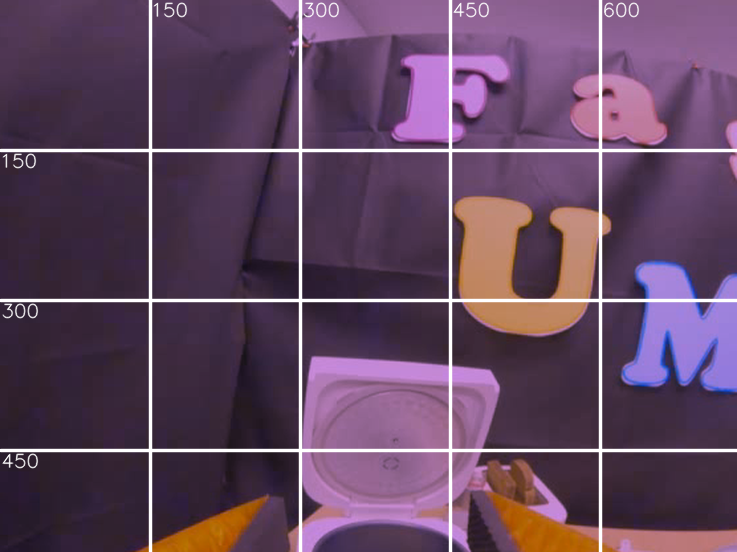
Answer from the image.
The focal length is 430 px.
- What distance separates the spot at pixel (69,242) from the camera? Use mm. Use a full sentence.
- The spot at pixel (69,242) is at a depth of 621 millimeters.
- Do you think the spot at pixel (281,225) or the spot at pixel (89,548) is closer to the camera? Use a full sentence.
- The spot at pixel (281,225) and the spot at pixel (89,548) differ in depth, and the closer of them is the spot at pixel (89,548).
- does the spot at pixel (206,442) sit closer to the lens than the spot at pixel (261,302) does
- yep
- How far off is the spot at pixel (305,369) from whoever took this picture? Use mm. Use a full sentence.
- Seen from the camera, the spot at pixel (305,369) lies at a depth of 1033 millimeters.
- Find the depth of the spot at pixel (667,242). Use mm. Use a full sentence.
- From the viewpoint of this photo, the spot at pixel (667,242) is 818 millimeters away.
